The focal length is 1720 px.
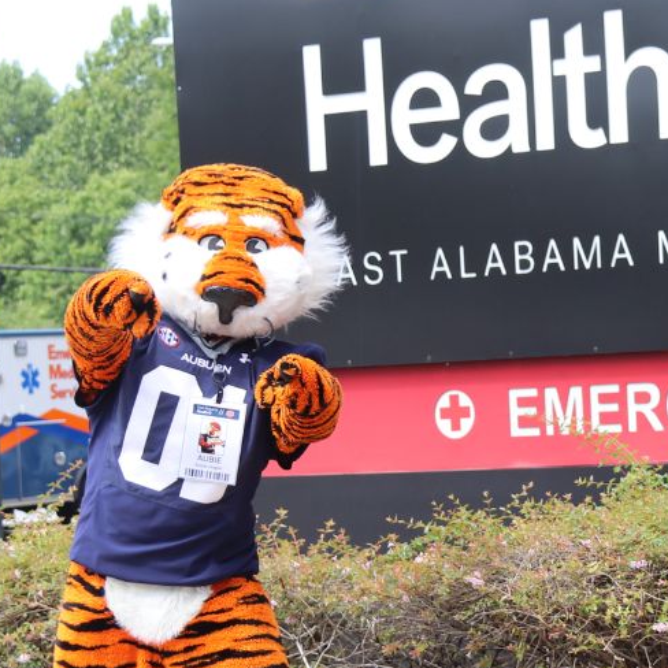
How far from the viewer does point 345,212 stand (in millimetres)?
6714

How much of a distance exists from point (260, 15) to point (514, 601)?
334 cm

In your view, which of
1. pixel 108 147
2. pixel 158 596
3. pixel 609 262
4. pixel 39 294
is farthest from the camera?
pixel 108 147

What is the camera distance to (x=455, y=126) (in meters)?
6.56

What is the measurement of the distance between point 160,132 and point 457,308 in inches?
1400

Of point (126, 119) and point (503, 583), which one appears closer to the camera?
point (503, 583)

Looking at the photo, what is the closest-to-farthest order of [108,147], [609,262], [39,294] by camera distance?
[609,262], [39,294], [108,147]

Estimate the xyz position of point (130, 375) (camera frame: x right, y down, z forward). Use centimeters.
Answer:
(-47, 10, 400)

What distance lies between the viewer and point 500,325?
21.2ft

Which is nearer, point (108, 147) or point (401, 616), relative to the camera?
point (401, 616)

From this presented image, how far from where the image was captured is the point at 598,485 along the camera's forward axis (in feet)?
19.5

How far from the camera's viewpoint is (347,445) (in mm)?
6732

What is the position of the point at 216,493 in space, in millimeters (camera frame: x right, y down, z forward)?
(-264, 361, 3919)

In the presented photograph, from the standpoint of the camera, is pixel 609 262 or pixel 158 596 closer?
pixel 158 596

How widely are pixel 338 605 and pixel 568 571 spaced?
65 centimetres

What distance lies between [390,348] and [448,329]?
0.24m

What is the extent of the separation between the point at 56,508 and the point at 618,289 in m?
2.25

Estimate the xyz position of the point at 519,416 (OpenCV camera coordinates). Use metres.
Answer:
(0.70, 0.31, 6.47)

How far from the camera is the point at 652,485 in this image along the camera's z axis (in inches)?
186

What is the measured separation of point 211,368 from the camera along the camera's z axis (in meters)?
4.03

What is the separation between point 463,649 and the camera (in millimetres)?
4351

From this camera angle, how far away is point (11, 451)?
23.0m

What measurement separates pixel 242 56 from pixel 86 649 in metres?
3.47
